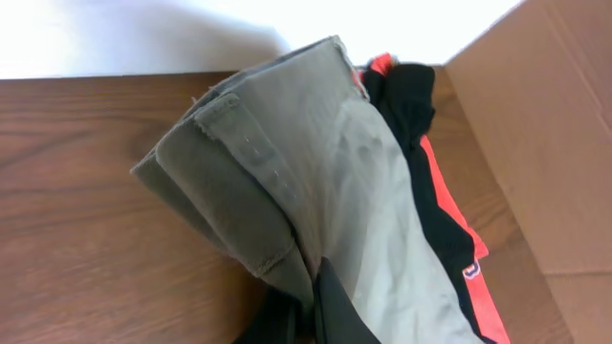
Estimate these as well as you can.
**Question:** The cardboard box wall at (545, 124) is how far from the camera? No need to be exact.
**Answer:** 46 cm

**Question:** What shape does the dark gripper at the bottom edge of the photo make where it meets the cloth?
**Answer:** A narrow, pointed shape

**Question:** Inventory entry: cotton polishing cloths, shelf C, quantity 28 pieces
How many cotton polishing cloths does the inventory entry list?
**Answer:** The entry lists 28 pieces.

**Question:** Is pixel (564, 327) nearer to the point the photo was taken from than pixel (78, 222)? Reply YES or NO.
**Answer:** NO

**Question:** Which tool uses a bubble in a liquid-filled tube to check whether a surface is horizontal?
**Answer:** A spirit level

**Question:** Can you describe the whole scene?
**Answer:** A piece of grey cloth is pinched by a dark gripper at the bottom of the view, with black and red fabric just behind it. Beneath is a brown surface with a wood grain look. A tan, cardboard-like panel slants across the right side, and a pale area runs along the top.

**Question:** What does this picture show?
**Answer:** A dark gripper is holding a bunched-up piece of grey fabric above a brown wooden surface, with black and red cloth beside it.

